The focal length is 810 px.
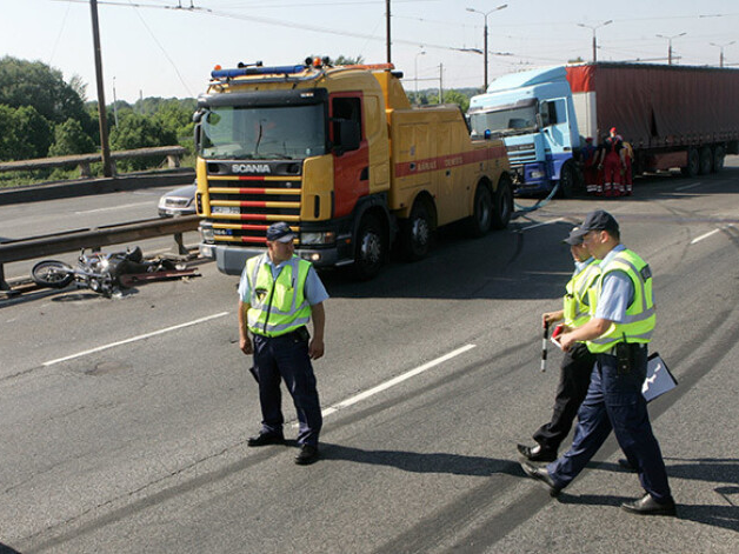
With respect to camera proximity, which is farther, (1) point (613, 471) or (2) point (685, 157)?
(2) point (685, 157)

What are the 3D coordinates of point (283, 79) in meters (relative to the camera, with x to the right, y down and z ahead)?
(-1.17, -2.67, 10.98)

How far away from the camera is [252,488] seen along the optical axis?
5.22 metres

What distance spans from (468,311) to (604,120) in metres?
15.2

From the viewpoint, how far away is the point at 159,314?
10238 millimetres

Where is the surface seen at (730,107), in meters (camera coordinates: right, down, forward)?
(14.02, -6.59, 31.56)

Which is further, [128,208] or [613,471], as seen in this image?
[128,208]

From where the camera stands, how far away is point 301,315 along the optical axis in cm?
563

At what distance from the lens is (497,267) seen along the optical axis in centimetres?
1284

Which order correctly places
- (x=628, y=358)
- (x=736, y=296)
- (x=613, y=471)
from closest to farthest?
(x=628, y=358) → (x=613, y=471) → (x=736, y=296)

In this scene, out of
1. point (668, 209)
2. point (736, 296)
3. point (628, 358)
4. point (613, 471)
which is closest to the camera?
point (628, 358)

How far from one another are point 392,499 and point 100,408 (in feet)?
9.92

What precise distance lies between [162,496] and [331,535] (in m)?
1.23

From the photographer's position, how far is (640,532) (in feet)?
14.9

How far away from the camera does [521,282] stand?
11.7m

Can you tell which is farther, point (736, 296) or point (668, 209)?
point (668, 209)

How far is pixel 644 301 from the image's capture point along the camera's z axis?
14.9ft

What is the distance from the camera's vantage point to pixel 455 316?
9.78 meters

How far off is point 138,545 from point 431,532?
64.6 inches

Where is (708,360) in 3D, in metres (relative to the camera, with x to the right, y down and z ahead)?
(3.24, 0.80, 7.74)

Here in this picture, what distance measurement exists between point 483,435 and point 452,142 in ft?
29.3

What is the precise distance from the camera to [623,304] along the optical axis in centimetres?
447

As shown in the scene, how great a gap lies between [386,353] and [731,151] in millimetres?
29363
